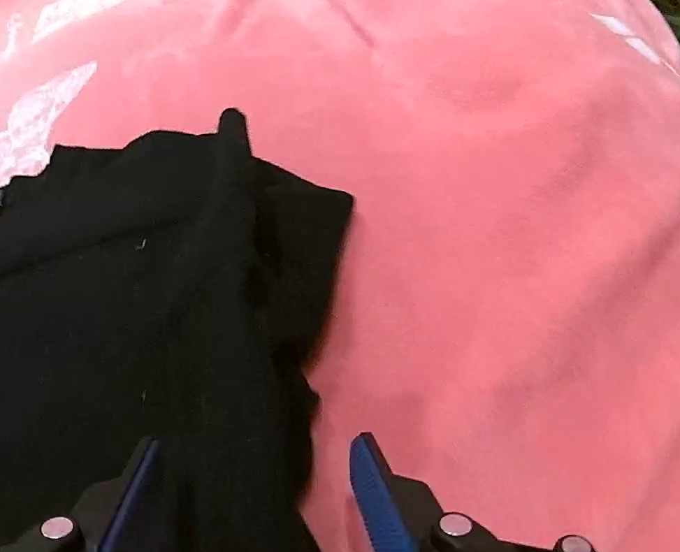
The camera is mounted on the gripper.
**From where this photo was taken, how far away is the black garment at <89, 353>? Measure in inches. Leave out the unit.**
5.8

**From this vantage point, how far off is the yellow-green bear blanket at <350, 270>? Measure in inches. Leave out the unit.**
yellow-green bear blanket not visible

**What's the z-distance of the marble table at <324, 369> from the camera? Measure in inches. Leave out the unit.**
not in the image

